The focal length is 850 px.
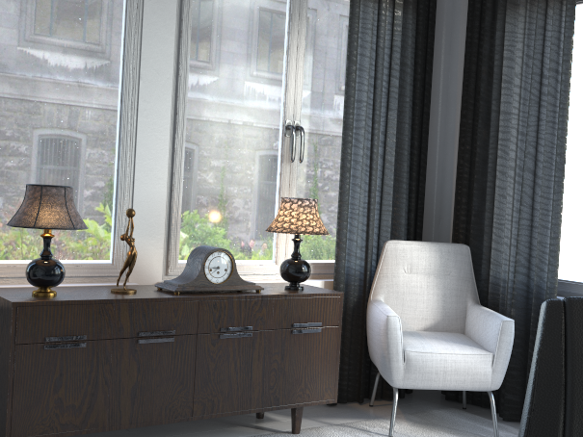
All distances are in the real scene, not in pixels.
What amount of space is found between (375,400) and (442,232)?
3.27ft

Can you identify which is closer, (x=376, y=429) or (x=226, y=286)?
(x=226, y=286)

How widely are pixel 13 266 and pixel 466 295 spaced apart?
2.11 meters

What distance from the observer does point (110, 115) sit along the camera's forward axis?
3.60 m

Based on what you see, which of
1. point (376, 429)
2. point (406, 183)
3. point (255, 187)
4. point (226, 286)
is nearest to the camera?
point (226, 286)

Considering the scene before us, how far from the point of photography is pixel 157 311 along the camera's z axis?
3.21 m

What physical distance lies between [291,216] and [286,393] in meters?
0.74

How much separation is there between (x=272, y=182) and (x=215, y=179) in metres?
0.30

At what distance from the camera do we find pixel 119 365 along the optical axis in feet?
10.3

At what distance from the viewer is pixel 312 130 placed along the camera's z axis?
418 centimetres

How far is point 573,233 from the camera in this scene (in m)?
3.99

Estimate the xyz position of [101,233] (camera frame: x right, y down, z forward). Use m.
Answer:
(-0.79, 0.06, 3.61)

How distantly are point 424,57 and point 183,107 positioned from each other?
4.56ft

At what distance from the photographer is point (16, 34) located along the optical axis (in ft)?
11.1

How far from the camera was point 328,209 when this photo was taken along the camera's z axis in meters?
4.26

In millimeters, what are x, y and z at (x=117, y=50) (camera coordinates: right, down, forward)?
(-727, -703, 3603)

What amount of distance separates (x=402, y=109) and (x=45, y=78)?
5.72 feet

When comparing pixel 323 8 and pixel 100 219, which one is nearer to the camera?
pixel 100 219

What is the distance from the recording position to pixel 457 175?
4.44 metres

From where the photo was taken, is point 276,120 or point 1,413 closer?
point 1,413

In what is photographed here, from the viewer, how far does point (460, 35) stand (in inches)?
180

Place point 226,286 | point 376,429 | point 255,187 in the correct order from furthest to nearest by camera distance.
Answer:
point 255,187 → point 376,429 → point 226,286

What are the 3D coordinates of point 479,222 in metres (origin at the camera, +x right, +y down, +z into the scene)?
(0.95, 0.02, 4.29)
